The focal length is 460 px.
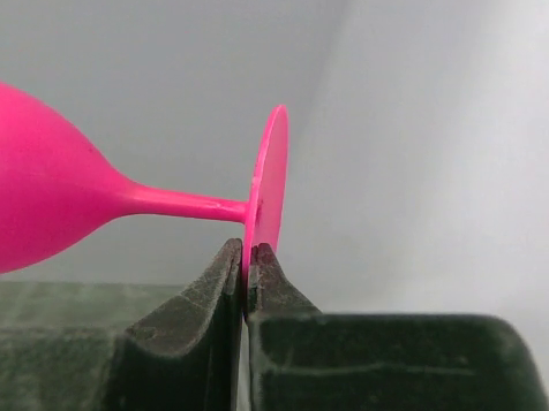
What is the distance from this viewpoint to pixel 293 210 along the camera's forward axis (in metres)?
0.70

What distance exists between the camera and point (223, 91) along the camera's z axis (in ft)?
2.00

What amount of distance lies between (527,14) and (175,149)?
468 mm

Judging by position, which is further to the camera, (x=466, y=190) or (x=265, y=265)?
(x=466, y=190)

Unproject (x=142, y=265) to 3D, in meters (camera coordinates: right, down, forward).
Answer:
(-0.236, 0.107, 0.809)

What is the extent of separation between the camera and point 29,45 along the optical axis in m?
0.53

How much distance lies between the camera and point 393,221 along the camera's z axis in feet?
1.50

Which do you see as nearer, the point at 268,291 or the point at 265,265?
the point at 268,291

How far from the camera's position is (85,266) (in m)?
0.78

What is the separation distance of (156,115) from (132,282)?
354mm

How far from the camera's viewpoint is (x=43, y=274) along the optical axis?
773 millimetres

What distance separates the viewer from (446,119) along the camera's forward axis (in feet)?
1.31

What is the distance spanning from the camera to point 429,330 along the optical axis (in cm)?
3.4

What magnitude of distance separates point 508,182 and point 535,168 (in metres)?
0.02

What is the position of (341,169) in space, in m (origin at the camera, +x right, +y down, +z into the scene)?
(0.084, -0.045, 0.567)

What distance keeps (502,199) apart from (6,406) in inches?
14.37

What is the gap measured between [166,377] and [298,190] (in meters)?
0.65

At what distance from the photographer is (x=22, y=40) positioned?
51.9 cm

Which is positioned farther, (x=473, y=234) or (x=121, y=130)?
(x=121, y=130)

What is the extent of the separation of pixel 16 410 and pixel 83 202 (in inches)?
5.08

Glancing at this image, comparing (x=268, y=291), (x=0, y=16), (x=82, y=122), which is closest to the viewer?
(x=268, y=291)

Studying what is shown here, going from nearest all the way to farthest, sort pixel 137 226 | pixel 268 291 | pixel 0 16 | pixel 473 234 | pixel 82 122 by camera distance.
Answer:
pixel 268 291, pixel 473 234, pixel 0 16, pixel 82 122, pixel 137 226

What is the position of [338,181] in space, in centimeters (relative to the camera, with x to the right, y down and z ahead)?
(8.0, -3.1, 57.1)
